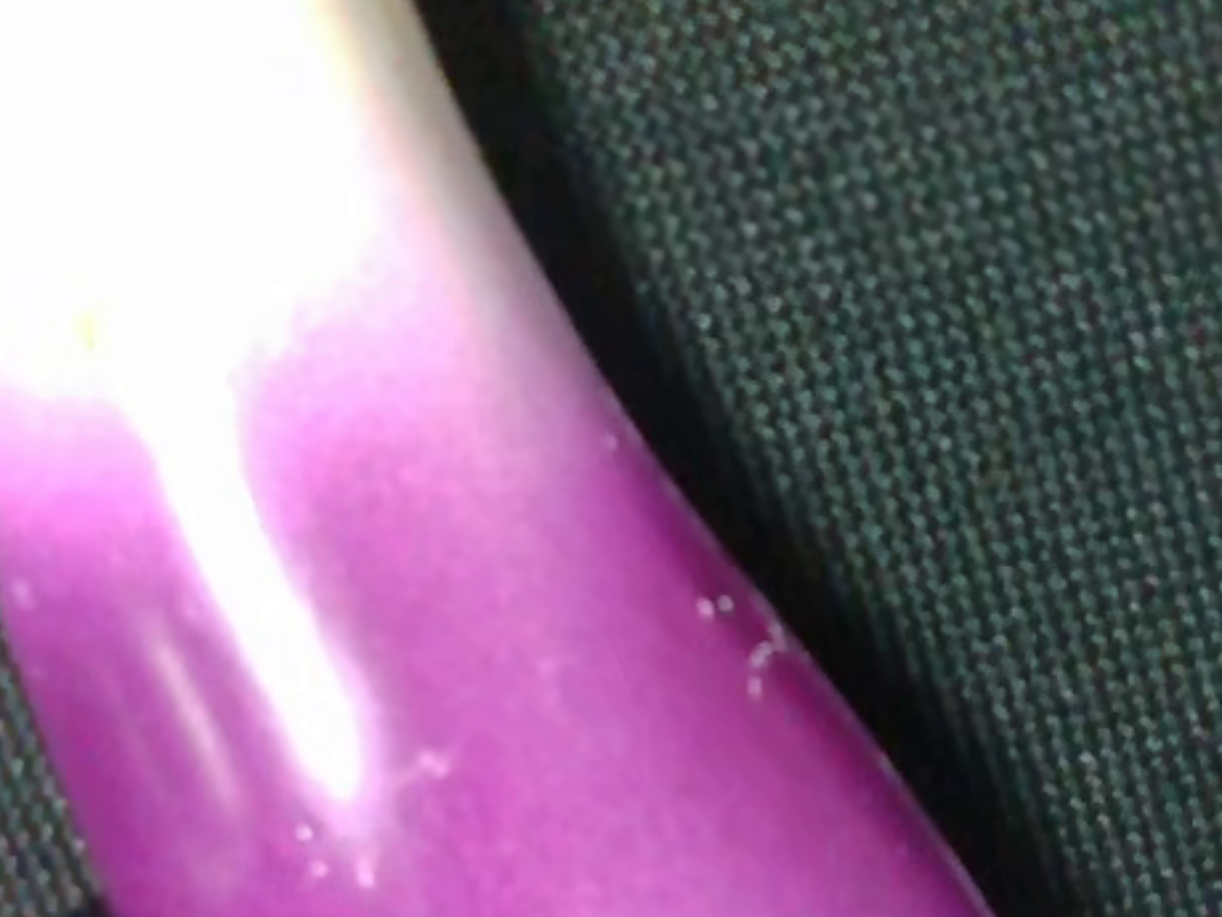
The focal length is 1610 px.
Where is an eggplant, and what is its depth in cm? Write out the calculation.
Location: (522, 886)
Edges: (85, 838), (664, 481)
Size in pixels = √((664 − 85)² + (838 − 481)²) = 680 px
Actual size ≈ 4.1 cm
Distance from the camera = focal length × actual size ÷ size in pixels = 1610 × 4.1 ÷ 680 = 9.7 cm
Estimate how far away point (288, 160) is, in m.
0.091
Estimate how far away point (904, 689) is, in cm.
13.3
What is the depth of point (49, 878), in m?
0.131
